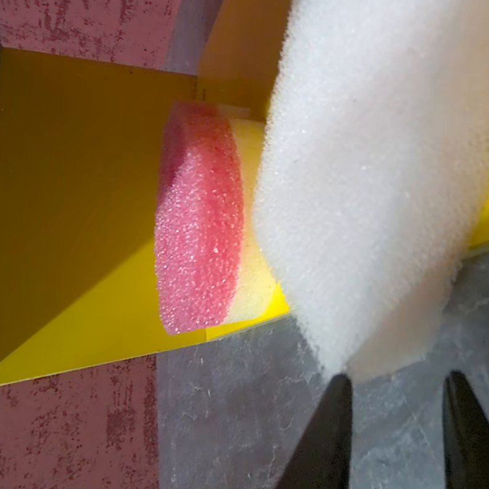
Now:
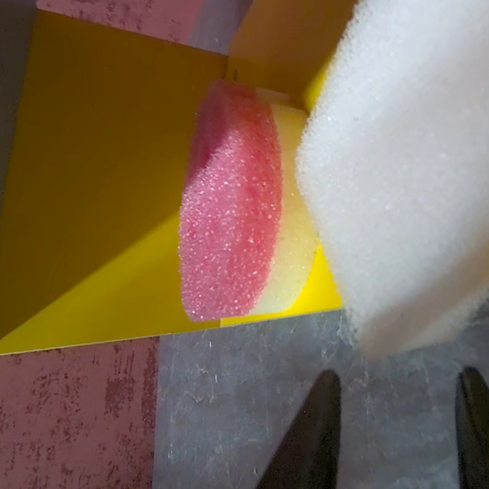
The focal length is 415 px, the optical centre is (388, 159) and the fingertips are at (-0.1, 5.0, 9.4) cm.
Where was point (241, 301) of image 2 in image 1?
[213, 310]
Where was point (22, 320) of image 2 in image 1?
[4, 354]
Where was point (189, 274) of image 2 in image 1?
[164, 290]
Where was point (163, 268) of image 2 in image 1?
[144, 289]
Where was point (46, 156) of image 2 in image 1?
[20, 193]
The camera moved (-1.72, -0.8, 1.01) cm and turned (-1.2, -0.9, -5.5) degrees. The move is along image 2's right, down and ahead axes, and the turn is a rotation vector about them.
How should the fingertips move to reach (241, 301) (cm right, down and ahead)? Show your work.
In image 1: (213, 310)
Lens distortion: small
Without the rotation = (213, 310) rotated by (1.2, 0.9, 5.5) degrees = (209, 282)
Disparity in x = 209 − 241 = -32 px
Pixels from centre = 209 − 388 = -179 px
Depth = (focal length × move right − pixels from centre × move ahead) ÷ disparity = (415 × (-1.72) − (-179) × 1.01) ÷ (-32) = (-713.8 − (-180.79)) ÷ (-32) = -533.01 ÷ (-32) = 16.7 cm
Right of the camera ≈ -5.9 cm
Down from the camera ≈ 5.4 cm
From the fingertips = (right, down, depth) − fingertips = (-5.9, 5.4, 16.7) − (-0.1, 5.0, 9.4) = (-5.8, 0.4, 7.3) cm
Is that point where the fingertips would close? no
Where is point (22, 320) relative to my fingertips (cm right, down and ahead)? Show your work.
In image 1: (4, 354)
Lens distortion: small, but non-square pixels can throw off triangulation
Depth ≈ 22.7 cm
Right of the camera ≈ -20.1 cm
Down from the camera ≈ 8.3 cm
From the fingertips = (right, down, depth) − fingertips = (-20.1, 8.3, 22.7) − (-0.1, 5.0, 9.4) = (-20.0, 3.3, 13.3) cm
Is that point where the fingertips would close? no
